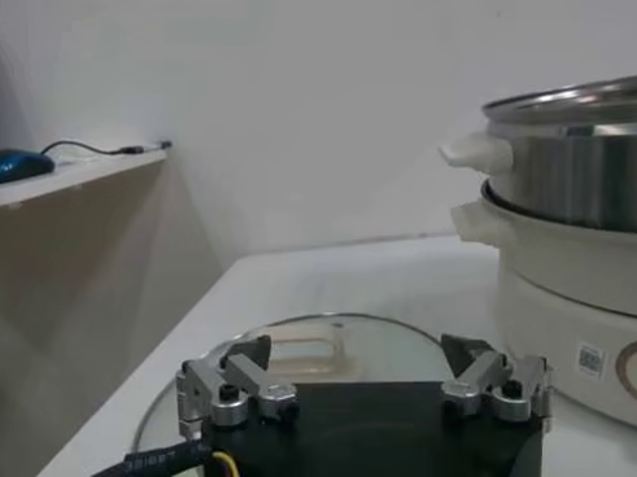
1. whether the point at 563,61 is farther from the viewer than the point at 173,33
no
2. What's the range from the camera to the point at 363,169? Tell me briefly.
It's roughly 70.3 cm from the lens.
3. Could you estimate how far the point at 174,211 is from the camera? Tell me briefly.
Estimated at 78.5 cm.
